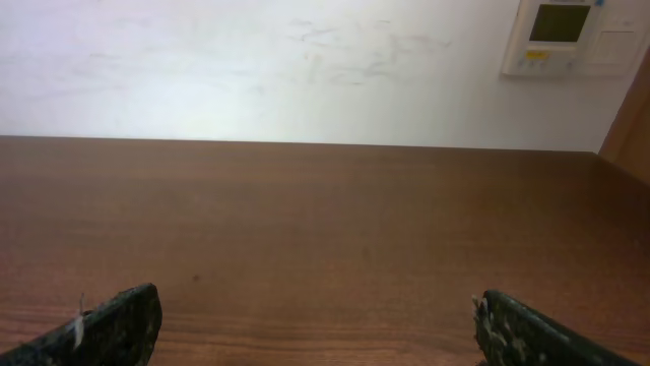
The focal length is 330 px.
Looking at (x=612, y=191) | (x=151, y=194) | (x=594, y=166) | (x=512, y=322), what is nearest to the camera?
(x=512, y=322)

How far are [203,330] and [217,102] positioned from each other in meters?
0.421

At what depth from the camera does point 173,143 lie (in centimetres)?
60.1

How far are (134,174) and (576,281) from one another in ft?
1.921

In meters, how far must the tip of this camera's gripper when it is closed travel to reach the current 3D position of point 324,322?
0.211

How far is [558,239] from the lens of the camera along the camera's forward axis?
403 millimetres

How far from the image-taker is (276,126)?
2.013 feet

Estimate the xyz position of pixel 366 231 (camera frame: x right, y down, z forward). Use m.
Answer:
(0.053, 0.059, 0.401)

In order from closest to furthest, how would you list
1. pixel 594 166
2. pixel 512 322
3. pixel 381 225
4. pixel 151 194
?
1. pixel 512 322
2. pixel 381 225
3. pixel 151 194
4. pixel 594 166

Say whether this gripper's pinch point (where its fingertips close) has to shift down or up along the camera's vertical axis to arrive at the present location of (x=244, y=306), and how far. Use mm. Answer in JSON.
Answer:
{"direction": "down", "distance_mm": 78}

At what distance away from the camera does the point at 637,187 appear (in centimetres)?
53.0

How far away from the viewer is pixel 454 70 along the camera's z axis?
0.567m

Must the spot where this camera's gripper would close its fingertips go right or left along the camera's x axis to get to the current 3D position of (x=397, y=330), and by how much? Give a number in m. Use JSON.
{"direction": "right", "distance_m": 0.065}

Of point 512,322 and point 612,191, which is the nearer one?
point 512,322

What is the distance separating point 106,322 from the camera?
2.79 inches

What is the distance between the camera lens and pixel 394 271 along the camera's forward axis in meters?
0.345

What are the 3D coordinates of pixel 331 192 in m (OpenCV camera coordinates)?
(0.013, 0.015, 0.477)

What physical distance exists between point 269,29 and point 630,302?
1.876 feet

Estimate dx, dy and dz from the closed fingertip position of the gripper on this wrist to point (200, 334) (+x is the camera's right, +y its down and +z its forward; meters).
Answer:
(-0.101, 0.092, 0.177)

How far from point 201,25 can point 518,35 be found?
509mm

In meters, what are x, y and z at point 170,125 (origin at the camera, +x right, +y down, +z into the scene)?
(-0.282, -0.105, 0.609)

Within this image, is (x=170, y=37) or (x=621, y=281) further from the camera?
(x=170, y=37)

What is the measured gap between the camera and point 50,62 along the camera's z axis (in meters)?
0.550

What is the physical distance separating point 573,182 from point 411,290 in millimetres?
399

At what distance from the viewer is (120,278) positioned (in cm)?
32.2

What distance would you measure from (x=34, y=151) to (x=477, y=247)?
27.77 inches
